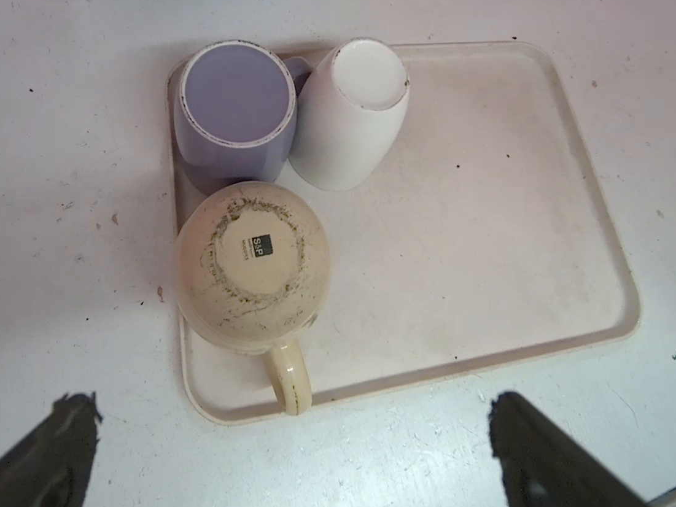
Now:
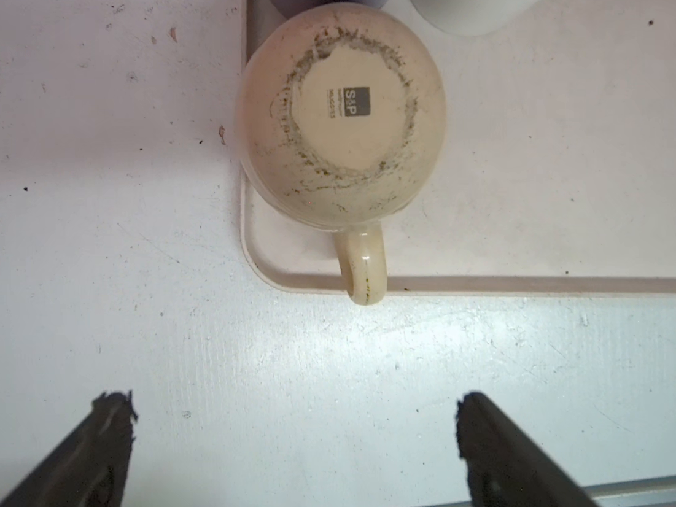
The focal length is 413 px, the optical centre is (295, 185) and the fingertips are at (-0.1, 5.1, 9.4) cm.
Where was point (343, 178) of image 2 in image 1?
[260, 302]
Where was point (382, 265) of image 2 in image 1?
[305, 374]
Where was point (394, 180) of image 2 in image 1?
[298, 297]
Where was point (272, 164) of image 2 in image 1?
[206, 301]
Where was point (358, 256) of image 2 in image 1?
[283, 369]
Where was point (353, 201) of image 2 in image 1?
[271, 319]
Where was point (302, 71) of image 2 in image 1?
[221, 230]
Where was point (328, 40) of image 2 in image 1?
[237, 207]
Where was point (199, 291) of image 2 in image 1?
[146, 448]
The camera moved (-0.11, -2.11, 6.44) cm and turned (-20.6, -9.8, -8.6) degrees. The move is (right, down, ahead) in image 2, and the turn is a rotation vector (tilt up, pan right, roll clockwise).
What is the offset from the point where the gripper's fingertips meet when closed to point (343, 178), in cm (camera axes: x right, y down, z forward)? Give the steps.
Match in image 1: (260, 302)
Lens distortion: small, but non-square pixels can throw off triangulation
Estimated depth ≈ 16.5 cm
Right of the camera = (x - centre x) · depth / focal length = (343 - 295) · 16.5 / 413 = 1.9 cm
Down from the camera = (y - centre y) · depth / focal length = (178 - 185) · 16.5 / 413 = -0.3 cm
From the fingertips = (right, down, depth) - fingertips = (1.9, -0.3, 16.5) - (-0.1, 5.1, 9.4) = (2.0, -5.4, 7.1) cm
Between the fingers? no
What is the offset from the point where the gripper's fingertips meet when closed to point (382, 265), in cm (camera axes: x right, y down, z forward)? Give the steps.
Match in image 1: (305, 374)
Lens distortion: small, but non-square pixels can throw off triangulation
Estimated depth ≈ 19.4 cm
Right of the camera ≈ 4.1 cm
Down from the camera ≈ 3.5 cm
From the fingertips = (right, down, depth) - fingertips = (4.1, 3.5, 19.4) - (-0.1, 5.1, 9.4) = (4.2, -1.6, 10.0) cm
Between the fingers? no
